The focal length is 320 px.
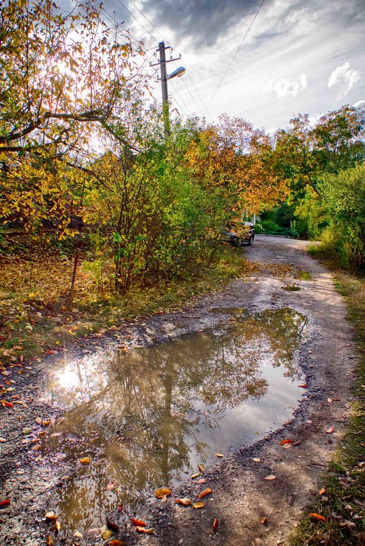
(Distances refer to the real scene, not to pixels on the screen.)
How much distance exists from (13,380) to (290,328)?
5315 millimetres

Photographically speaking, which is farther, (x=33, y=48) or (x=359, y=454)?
(x=33, y=48)

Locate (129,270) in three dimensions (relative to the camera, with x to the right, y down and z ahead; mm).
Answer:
(-1415, -54, 8602)

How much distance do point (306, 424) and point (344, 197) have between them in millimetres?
11730

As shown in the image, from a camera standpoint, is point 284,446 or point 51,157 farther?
point 51,157

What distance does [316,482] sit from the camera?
8.95 ft

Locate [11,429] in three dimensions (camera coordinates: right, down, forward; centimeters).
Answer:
(-183, 167, 345)

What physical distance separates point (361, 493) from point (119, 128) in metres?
7.29

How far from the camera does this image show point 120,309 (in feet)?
24.7

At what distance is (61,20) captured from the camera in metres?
5.07

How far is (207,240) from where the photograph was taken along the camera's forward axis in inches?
484

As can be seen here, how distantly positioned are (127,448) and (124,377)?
156 cm

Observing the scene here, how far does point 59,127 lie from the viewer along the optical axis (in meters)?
6.09

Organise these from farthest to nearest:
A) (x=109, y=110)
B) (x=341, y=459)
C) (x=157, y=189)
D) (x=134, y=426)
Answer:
(x=157, y=189), (x=109, y=110), (x=134, y=426), (x=341, y=459)

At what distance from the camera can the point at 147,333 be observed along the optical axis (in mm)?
6477

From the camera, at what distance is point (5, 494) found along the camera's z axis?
2639mm

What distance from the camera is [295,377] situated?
15.8ft

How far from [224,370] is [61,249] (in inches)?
507

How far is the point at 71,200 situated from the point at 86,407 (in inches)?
188

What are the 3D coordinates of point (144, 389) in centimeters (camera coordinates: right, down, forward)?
(-52, 160, 445)

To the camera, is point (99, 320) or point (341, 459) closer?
point (341, 459)

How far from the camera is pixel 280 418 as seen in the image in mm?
3787

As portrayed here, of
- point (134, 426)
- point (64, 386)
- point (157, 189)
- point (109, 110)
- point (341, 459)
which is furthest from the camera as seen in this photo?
point (157, 189)
